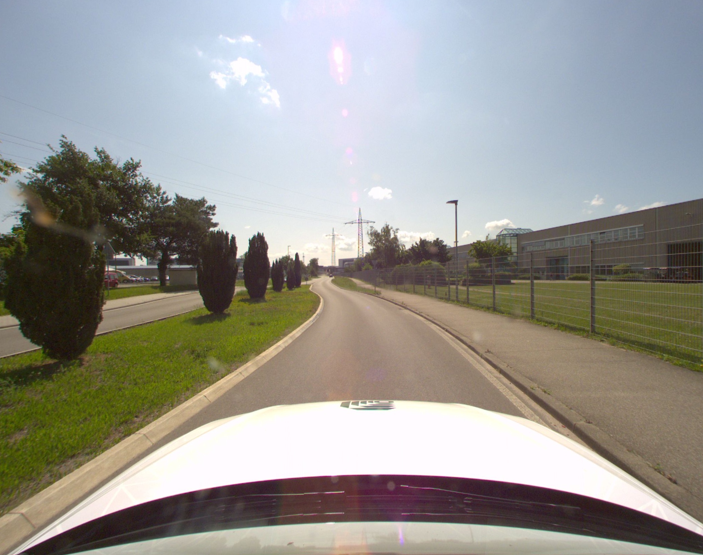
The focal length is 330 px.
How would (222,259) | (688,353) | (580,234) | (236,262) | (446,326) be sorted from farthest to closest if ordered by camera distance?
(580,234), (236,262), (222,259), (446,326), (688,353)

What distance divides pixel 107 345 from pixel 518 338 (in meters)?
9.04

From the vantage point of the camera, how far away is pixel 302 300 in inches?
767

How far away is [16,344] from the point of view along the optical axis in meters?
8.02

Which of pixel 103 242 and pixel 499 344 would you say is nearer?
pixel 499 344

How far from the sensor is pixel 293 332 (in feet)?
28.1

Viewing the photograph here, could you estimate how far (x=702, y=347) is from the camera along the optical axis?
14.7ft

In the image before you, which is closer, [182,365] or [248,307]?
[182,365]

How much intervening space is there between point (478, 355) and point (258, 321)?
266 inches

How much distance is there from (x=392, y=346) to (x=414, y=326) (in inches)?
120

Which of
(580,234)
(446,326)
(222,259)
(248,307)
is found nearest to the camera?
(446,326)

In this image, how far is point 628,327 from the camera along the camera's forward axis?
23.3 ft

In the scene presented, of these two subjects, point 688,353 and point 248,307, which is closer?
point 688,353

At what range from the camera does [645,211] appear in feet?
148

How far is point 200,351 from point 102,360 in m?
1.49

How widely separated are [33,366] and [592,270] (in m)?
10.7

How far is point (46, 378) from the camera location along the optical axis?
194 inches

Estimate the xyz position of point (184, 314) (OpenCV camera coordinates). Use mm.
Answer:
(-6489, 1439, 13027)

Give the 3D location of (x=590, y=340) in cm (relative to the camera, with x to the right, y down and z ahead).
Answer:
(494, 128, 656)

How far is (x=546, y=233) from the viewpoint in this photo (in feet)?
212

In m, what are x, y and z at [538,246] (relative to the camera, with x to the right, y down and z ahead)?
(39.50, -6.55, 67.49)

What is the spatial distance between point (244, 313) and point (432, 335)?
7.67 meters

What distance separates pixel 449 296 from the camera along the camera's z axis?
17.0 meters
